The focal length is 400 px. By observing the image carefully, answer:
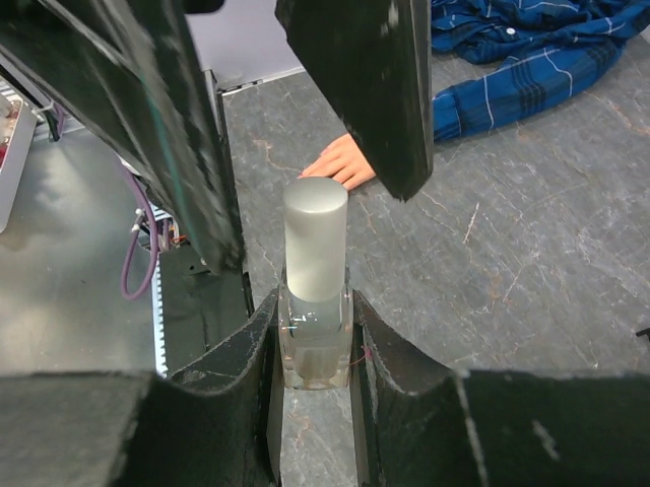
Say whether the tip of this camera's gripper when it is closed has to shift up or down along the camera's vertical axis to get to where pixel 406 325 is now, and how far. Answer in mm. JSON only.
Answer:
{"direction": "down", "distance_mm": 79}

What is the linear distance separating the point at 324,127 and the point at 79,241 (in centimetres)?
42.0

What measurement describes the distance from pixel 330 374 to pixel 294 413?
15.00 inches

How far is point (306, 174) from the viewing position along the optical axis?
1.932 feet

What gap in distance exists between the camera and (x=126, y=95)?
0.076 meters

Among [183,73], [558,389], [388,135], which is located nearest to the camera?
[558,389]

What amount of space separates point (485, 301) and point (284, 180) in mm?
332

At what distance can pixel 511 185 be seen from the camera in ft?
1.816

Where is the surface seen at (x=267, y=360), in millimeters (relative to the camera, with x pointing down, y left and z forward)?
(33, 16, 114)

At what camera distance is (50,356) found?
525mm

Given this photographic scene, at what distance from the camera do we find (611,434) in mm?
31

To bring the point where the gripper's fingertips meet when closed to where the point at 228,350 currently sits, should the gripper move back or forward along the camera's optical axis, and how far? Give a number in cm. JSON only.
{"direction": "back", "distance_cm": 5.2}

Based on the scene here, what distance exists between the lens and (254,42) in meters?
0.709

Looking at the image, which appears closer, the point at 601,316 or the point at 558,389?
the point at 558,389

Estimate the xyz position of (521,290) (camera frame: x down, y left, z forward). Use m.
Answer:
(0.057, -0.245, 0.488)

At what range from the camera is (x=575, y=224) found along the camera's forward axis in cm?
51.6

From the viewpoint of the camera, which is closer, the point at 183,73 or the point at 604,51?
the point at 183,73

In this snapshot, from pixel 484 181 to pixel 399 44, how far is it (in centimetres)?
52.3

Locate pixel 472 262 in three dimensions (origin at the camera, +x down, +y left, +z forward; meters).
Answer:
(0.023, -0.193, 0.511)

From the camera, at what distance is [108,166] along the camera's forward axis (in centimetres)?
66.2

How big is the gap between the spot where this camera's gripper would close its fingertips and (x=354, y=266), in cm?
38.4

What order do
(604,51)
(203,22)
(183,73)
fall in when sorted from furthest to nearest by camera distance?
(203,22) → (604,51) → (183,73)

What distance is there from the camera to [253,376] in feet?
0.306

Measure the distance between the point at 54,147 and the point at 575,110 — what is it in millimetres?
867

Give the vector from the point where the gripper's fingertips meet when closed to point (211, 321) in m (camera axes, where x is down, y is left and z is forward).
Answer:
(0.080, 0.144, 0.371)

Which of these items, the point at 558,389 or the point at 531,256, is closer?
the point at 558,389

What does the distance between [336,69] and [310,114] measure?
57.9 centimetres
